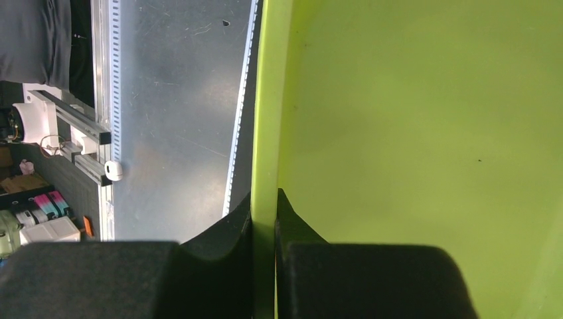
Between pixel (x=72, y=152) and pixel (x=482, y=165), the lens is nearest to pixel (x=482, y=165).
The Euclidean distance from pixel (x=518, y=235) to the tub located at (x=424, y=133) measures 122 millimetres.
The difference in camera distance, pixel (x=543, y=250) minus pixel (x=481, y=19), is 49 millimetres.
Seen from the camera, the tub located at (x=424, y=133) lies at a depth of 202 millimetres.
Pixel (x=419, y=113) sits 197 millimetres from the camera.
